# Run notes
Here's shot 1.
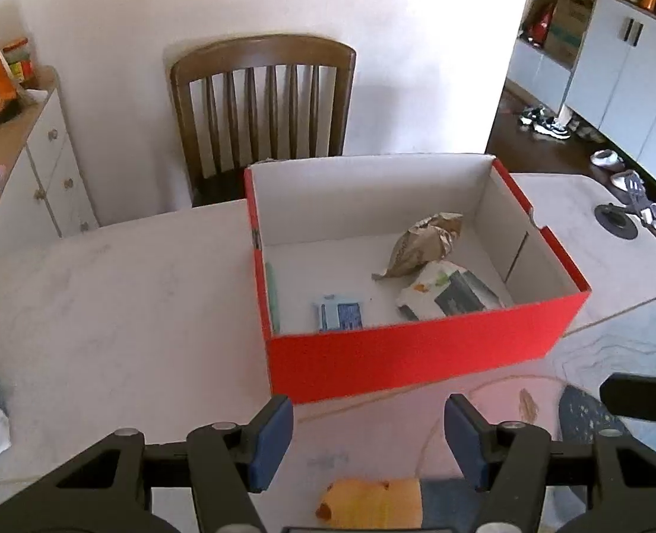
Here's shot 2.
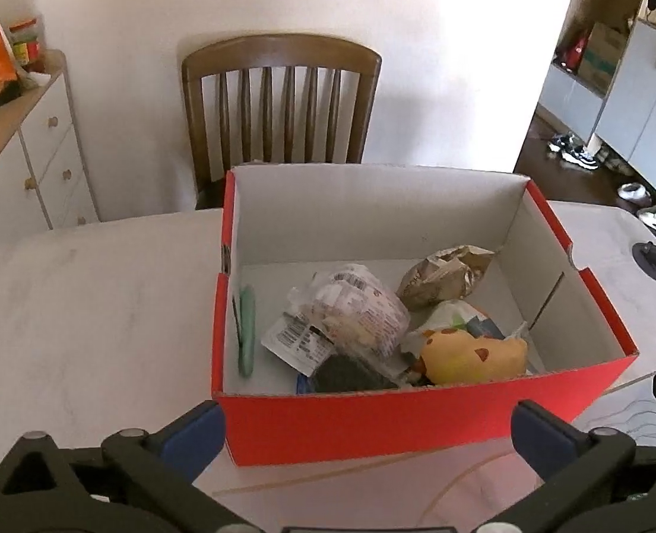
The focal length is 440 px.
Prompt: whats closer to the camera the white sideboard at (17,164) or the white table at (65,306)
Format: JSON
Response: {"answer": "white table"}

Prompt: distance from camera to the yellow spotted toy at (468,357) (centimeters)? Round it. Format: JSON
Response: {"answer_cm": 28}

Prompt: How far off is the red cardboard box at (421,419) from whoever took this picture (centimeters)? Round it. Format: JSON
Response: {"answer_cm": 27}

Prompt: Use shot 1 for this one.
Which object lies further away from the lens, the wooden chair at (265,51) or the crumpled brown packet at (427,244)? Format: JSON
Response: {"answer": "wooden chair"}

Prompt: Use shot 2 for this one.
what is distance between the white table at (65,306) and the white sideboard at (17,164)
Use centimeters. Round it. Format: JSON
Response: {"answer_cm": 45}

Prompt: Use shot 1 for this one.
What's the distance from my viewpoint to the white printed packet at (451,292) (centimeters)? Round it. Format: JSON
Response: {"answer_cm": 43}

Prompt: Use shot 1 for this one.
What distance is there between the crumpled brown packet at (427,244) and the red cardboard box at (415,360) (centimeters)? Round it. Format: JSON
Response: {"answer_cm": 14}

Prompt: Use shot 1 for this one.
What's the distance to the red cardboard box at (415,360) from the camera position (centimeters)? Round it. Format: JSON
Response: {"answer_cm": 37}

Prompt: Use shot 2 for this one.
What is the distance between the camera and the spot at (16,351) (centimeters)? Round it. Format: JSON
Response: {"answer_cm": 34}

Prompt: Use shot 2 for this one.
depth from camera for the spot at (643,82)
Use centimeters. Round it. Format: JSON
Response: {"answer_cm": 185}

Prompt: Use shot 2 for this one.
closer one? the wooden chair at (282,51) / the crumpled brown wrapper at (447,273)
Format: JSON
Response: {"answer": "crumpled brown wrapper"}

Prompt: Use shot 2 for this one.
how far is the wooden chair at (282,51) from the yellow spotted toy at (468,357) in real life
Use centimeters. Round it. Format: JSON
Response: {"answer_cm": 91}

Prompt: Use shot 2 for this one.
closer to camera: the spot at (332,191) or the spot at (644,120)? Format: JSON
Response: {"answer": "spot at (332,191)"}

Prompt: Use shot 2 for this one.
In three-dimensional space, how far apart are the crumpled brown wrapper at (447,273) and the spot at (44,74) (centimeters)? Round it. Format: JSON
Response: {"answer_cm": 91}

